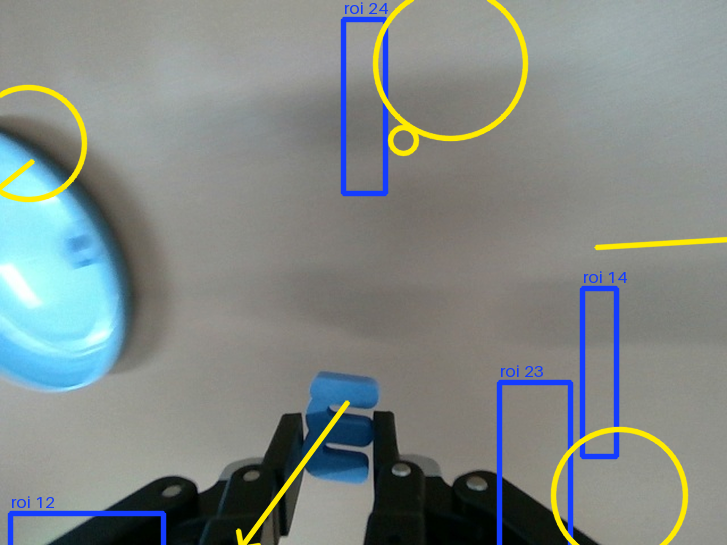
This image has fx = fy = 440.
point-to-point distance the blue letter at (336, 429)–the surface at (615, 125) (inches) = 6
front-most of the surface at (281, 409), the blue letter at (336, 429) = blue letter at (336, 429)
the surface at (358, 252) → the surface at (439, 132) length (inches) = 3
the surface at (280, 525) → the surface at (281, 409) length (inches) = 7
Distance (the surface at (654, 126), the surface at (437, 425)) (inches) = 8
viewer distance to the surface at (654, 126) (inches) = 7
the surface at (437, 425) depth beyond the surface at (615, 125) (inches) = 3
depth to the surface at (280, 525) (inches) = 5
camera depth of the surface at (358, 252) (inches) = 9
